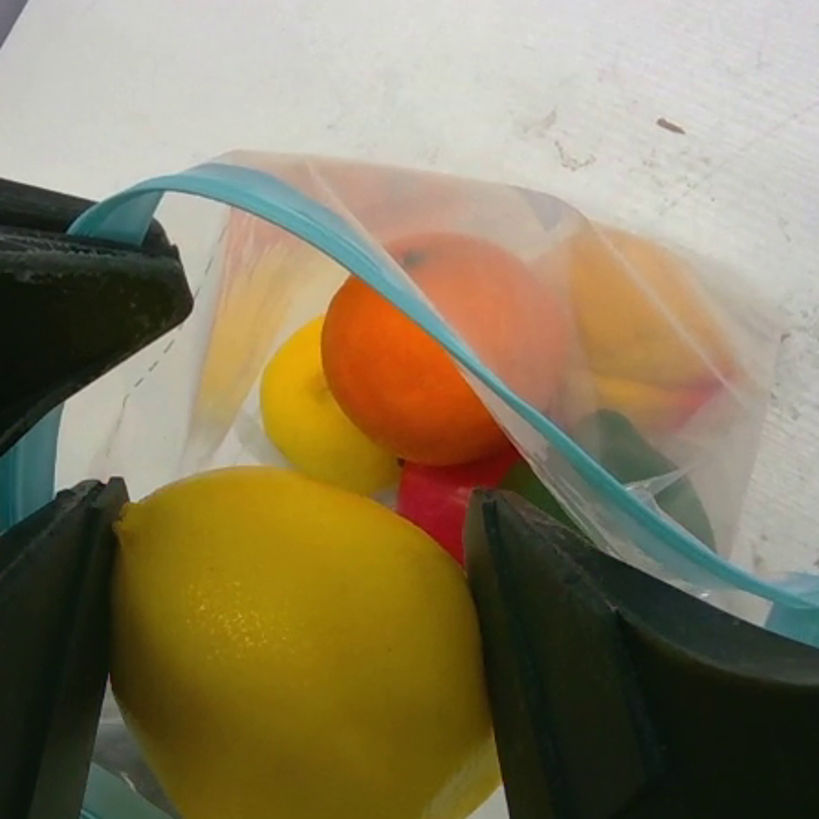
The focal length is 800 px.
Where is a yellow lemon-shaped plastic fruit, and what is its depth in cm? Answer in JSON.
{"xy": [294, 662], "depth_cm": 11.2}
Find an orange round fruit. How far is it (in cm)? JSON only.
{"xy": [407, 400], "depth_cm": 23.3}
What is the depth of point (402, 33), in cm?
39.2
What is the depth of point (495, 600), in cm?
12.4
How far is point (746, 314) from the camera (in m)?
0.311
